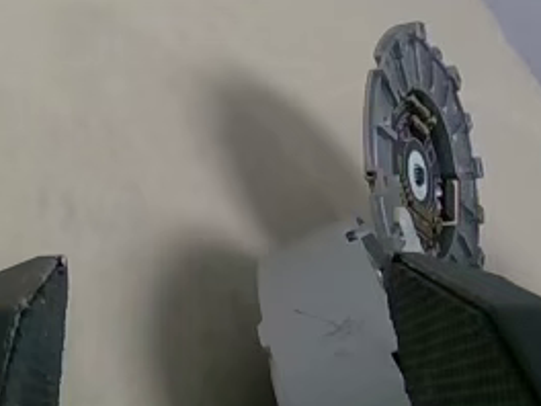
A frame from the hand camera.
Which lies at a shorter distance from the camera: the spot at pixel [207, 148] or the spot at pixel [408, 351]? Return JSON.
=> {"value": "spot at pixel [408, 351]"}
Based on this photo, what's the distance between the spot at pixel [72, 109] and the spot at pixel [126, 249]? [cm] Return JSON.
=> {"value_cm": 4}
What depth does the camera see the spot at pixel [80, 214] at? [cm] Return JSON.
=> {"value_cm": 18}
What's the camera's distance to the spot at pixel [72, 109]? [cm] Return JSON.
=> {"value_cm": 20}
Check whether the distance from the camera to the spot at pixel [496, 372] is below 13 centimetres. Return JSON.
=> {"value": true}
